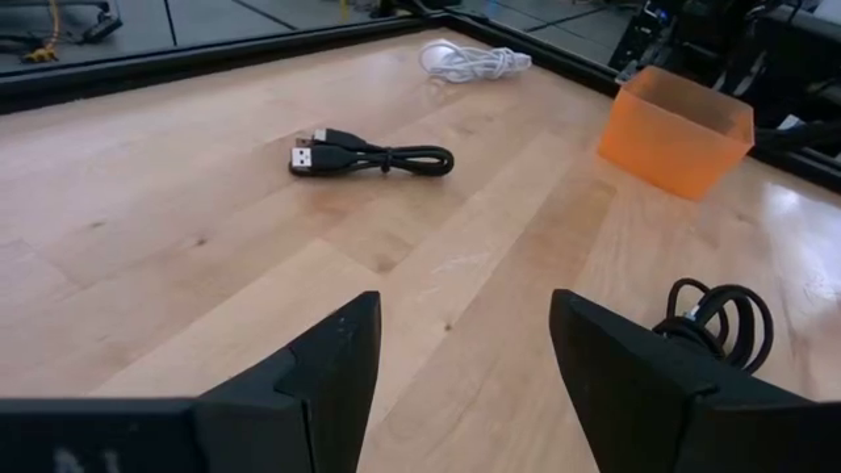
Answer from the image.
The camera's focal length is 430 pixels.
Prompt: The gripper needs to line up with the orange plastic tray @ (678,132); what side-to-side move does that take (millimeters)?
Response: 221 millimeters right.

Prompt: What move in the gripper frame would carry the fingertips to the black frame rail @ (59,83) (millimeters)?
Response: 261 millimeters left, 58 millimeters up, 210 millimeters forward.

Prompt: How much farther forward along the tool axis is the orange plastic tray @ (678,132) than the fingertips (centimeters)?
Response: 30.0 centimeters.

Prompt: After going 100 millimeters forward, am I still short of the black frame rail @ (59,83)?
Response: Yep.

